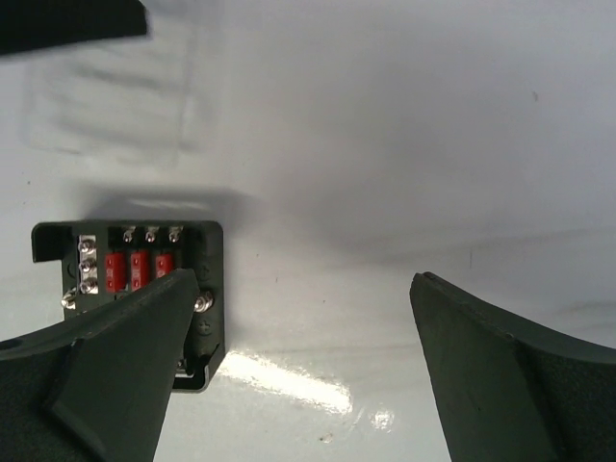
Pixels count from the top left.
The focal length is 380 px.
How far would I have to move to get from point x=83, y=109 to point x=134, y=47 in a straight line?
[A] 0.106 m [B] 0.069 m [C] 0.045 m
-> [C] 0.045 m
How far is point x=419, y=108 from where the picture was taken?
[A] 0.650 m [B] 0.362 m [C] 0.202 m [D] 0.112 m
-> [C] 0.202 m
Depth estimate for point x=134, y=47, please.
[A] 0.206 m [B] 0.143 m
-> [A] 0.206 m
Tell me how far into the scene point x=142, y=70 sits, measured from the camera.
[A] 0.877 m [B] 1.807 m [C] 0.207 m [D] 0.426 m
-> [C] 0.207 m
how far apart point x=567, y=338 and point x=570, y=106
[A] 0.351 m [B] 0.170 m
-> [B] 0.170 m
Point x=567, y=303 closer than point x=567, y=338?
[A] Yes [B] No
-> [B] No
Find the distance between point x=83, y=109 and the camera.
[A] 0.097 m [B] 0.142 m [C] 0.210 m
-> [C] 0.210 m
